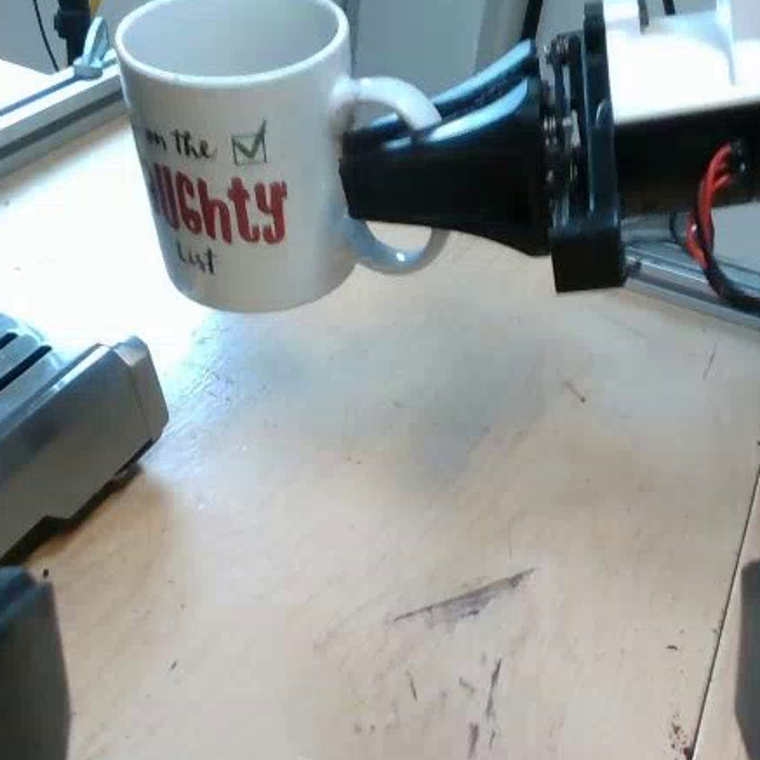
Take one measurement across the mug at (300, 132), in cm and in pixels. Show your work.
True size ≈ 10.2 cm
Endpoints: (145, 170), (430, 102)
Size in the image = √((430 - 145)² + (170 - 102)²) = 293 px
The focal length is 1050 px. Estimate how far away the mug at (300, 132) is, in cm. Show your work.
Depth = focal length × true size / size in the image = 1050 × 10.2 / 293 = 36.6 cm
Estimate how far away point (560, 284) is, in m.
0.301
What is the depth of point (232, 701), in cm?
36.3
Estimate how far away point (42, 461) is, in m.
0.380
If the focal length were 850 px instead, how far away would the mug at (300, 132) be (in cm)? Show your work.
Depth = focal length × true size / size in the image = 850 × 10.2 / 293 = 29.6 cm
